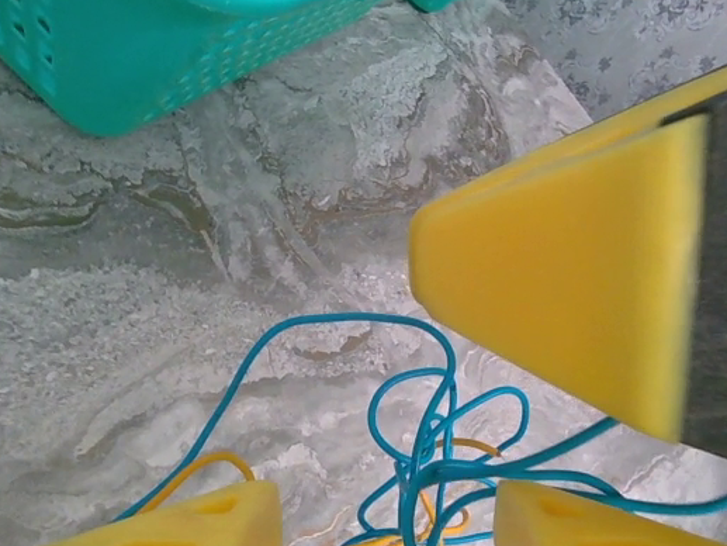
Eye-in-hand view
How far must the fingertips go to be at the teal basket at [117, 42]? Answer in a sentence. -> The fingertips are 0.139 m from the teal basket.
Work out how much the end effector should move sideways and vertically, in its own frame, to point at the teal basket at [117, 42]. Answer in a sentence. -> Go 0.073 m to the left and 0.071 m up.
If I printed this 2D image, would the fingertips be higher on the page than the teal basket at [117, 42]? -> No.
